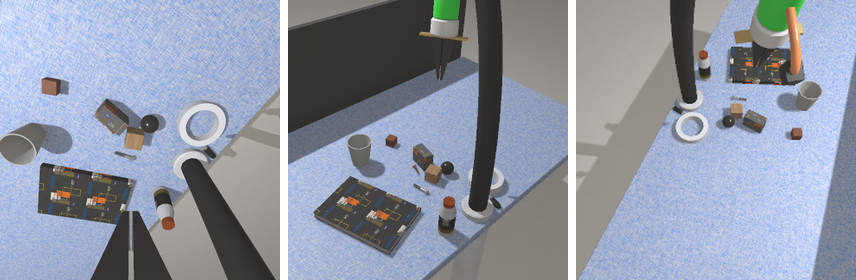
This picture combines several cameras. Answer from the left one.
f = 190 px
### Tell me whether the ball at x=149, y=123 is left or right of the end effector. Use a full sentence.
Horizontally, the ball at x=149, y=123 is offset from the gripper to the right.

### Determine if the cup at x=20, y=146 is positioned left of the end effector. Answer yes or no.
yes

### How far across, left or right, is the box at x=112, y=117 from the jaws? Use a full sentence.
The lateral shift required before the jaws line up with the box at x=112, y=117 is 3.7 centimetres left.

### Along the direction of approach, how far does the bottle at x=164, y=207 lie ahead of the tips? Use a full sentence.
In the gripper's forward direction, the gap from the tips to the bottle at x=164, y=207 measures 27.3 centimetres.

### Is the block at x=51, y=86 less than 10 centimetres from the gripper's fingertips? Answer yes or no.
no

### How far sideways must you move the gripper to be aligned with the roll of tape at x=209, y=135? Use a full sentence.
The lateral offset of the roll of tape at x=209, y=135 from the gripper fingertips is 19.0 centimetres right.

